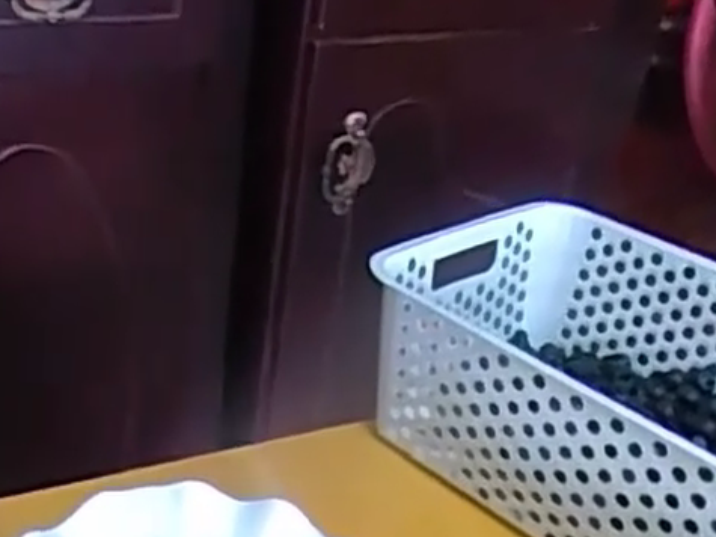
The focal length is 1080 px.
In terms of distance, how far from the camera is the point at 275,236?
0.891 metres

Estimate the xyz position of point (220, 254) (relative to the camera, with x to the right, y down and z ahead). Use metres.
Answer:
(-0.116, -0.012, 0.894)

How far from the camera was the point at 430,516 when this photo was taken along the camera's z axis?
2.732 ft

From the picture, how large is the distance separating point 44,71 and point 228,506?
1.224ft

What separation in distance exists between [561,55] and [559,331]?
0.283m

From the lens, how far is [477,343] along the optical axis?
59.4cm

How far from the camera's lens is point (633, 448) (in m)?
0.536

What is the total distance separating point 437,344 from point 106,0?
361mm

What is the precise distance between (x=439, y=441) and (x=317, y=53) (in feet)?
1.134

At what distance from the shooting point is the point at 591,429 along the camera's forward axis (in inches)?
21.45

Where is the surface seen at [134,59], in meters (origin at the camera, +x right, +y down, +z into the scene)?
(-0.168, -0.157, 0.791)

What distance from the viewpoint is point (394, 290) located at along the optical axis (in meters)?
0.625

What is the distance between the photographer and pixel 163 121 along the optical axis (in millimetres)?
823

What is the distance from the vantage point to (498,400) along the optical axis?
22.95 inches

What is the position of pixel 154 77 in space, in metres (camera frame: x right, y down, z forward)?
(-0.155, -0.145, 0.802)

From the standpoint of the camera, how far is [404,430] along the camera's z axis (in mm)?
650
